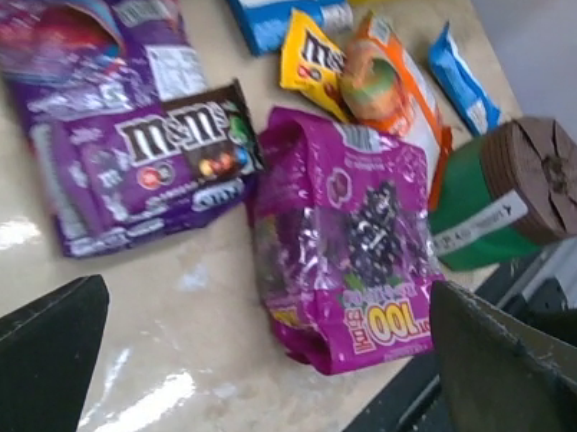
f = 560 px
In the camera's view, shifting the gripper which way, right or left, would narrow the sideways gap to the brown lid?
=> right
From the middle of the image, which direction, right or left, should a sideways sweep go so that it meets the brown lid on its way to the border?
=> right
